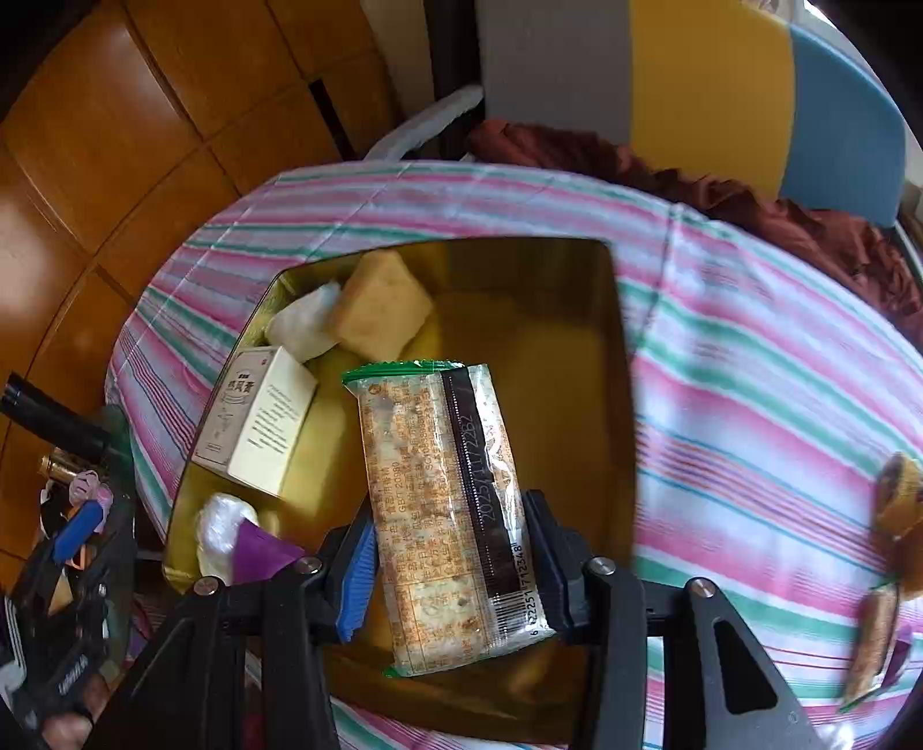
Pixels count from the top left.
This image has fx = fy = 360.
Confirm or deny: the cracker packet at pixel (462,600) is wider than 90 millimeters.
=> No.
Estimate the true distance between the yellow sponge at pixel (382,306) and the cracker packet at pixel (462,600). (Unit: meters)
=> 0.194
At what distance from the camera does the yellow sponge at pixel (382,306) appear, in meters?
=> 0.231
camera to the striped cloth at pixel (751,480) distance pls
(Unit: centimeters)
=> 15.9
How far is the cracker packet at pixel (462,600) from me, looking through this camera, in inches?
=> 3.4
